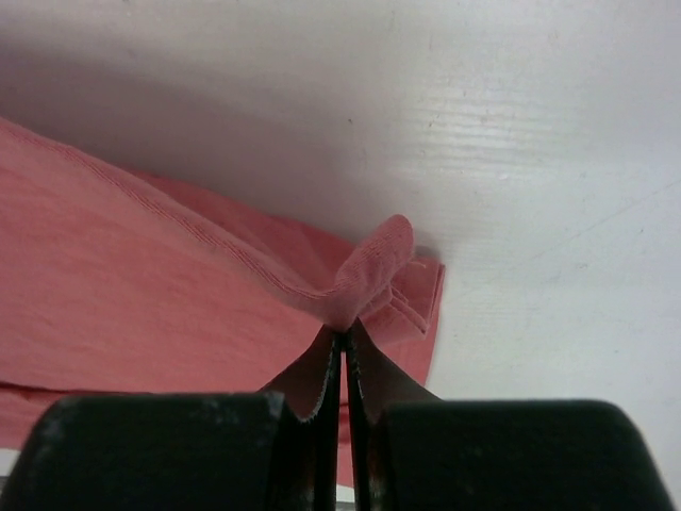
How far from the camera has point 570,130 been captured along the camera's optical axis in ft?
0.592

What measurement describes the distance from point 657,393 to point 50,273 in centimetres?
39.9

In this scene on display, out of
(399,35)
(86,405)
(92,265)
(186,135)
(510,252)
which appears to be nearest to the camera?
(86,405)

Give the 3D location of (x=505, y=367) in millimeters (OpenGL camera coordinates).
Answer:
(104, -70, -275)

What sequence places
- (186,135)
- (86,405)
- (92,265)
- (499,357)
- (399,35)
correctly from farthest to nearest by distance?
(499,357) > (92,265) > (186,135) > (399,35) > (86,405)

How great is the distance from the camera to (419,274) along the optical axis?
0.221 m

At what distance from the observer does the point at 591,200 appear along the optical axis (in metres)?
0.200

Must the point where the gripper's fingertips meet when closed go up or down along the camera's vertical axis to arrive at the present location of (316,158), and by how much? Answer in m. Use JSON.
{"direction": "up", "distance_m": 0.066}

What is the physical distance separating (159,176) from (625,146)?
8.55 inches

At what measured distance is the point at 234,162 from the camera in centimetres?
19.8

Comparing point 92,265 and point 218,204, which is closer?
point 218,204

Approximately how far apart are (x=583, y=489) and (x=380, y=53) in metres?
0.170

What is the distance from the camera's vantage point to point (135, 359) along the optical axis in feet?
0.942

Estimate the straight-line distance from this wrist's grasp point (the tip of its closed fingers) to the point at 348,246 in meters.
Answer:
0.074

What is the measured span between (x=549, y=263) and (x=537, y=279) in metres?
0.012

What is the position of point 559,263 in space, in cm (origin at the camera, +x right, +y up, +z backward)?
(11.2, -0.1, -22.3)

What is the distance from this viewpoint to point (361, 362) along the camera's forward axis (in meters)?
0.098

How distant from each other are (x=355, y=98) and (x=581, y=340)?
19.9 cm

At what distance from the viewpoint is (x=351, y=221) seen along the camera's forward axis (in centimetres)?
21.4

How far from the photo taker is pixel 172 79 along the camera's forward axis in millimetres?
177

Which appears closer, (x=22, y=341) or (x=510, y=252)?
(x=510, y=252)

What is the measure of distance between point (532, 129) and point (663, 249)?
0.102m

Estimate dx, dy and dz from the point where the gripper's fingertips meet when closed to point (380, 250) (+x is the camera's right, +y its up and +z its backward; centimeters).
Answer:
(1.3, 2.2, -0.9)

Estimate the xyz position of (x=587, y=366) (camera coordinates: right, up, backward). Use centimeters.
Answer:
(15.5, -6.8, -27.0)

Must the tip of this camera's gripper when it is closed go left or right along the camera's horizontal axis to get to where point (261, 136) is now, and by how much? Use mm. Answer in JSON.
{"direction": "left", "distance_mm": 39}

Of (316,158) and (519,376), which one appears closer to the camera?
(316,158)

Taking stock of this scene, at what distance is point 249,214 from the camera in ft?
0.692
